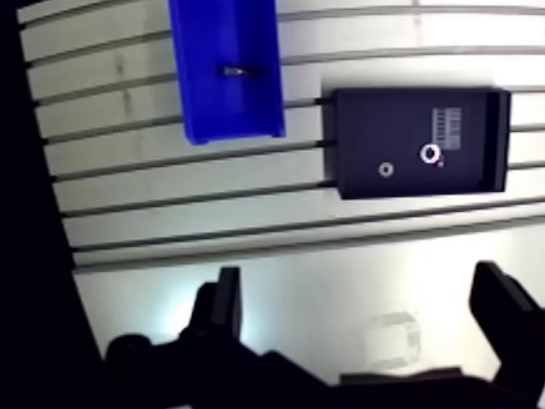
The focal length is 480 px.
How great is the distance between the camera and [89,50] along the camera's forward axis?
1.705 feet

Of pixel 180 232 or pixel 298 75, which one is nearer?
pixel 298 75

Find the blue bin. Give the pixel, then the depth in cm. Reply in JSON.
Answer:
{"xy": [200, 122], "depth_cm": 52.0}

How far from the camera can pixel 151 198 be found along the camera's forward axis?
22.71 inches

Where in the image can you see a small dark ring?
(384, 170)

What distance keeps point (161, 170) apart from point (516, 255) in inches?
18.95

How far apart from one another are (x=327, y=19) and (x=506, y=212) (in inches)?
13.41

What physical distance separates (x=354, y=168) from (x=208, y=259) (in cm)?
21.3

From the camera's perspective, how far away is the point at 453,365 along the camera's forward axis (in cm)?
65.4

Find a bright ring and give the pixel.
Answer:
(430,156)

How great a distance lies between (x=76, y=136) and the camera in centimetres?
55.4

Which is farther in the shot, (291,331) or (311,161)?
(291,331)

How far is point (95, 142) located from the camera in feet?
1.813

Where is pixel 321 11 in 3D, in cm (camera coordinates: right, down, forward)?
(5.4, -21.7, 50.5)

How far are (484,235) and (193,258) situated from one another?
37.9 cm

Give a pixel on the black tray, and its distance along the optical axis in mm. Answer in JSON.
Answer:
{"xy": [372, 124], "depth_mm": 539}

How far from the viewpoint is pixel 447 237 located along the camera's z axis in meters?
0.583

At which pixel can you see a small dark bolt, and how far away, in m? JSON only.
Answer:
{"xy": [233, 72], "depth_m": 0.516}

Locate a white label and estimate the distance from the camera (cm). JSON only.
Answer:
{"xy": [449, 117], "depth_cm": 53.5}

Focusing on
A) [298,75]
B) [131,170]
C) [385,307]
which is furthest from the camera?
[385,307]

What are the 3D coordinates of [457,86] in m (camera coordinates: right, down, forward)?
(0.218, -0.141, 0.527)

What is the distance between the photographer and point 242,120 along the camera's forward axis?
1.734 feet

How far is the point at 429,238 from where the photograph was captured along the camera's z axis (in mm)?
584
